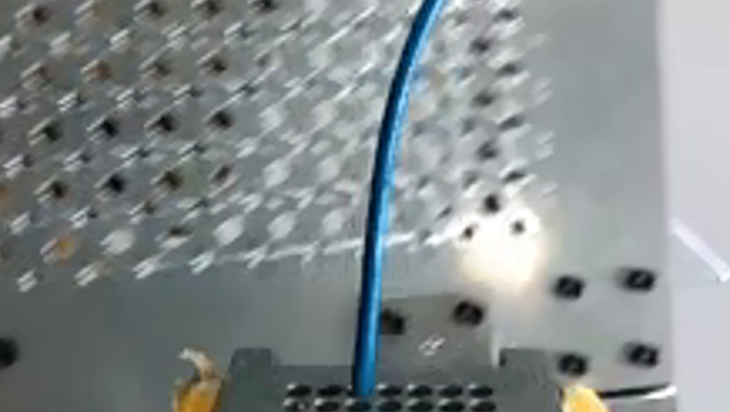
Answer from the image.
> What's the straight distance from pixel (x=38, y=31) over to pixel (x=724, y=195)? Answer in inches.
11.2 inches.
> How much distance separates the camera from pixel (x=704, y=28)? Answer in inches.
16.8 inches.
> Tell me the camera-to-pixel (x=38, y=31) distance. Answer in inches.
14.1 inches.
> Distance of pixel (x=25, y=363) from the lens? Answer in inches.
14.1 inches.
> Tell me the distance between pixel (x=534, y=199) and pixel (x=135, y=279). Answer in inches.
6.0 inches.
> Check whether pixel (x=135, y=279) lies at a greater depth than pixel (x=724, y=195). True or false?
False.
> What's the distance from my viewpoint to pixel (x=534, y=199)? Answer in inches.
15.3 inches.
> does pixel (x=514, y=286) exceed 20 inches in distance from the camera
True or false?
False.
